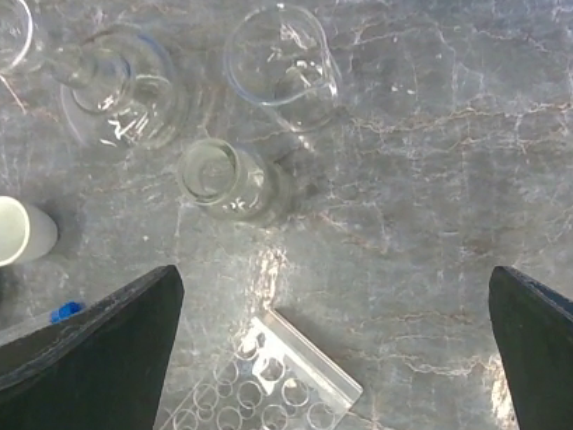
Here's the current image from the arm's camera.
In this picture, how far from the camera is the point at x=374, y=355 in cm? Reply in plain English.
Along the camera's viewing axis, the point at x=374, y=355 is 32.5 cm out.
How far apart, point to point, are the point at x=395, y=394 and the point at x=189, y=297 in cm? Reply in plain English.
In the real scene, the point at x=395, y=394 and the point at x=189, y=297 are separated by 14.4 cm, point to point.
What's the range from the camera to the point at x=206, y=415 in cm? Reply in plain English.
The range from the camera to the point at x=206, y=415 is 35.1 cm.
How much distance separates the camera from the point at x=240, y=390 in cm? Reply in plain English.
The picture puts the point at x=240, y=390 at a depth of 34.6 cm.
